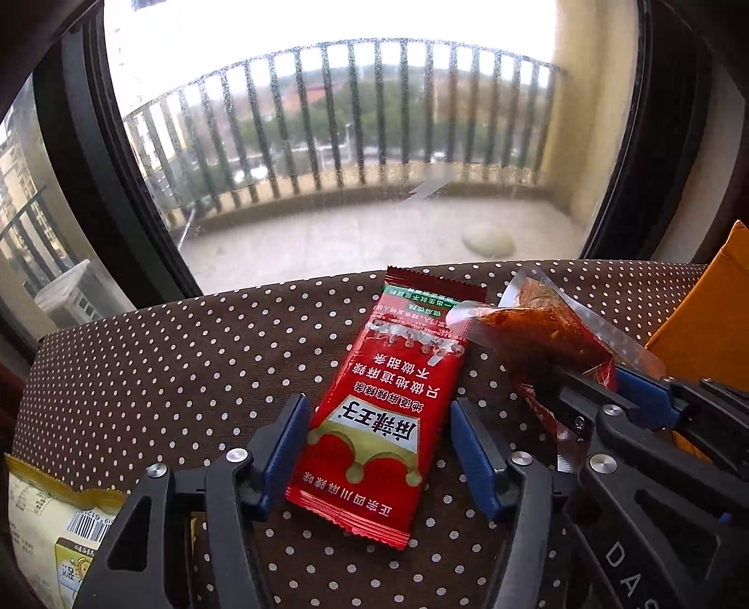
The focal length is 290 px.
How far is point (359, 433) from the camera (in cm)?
11.0
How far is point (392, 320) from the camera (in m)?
0.141
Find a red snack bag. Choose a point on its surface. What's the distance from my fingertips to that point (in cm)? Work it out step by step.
Where the fingertips would meet: at (379, 400), depth ≈ 13.1 cm
Red snack bag: at (373, 436), depth ≈ 10.9 cm
Ahead = object depth - fingertip depth = 10.9 - 13.1 = -2.2 cm
Right of the fingertips ≈ -0.3 cm
Down from the fingertips ≈ 0.9 cm
Distance = √(ahead² + right² + down²) = √((-2.2)² + (-0.3)² + 0.9²) = 2.4 cm
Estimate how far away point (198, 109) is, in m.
0.209
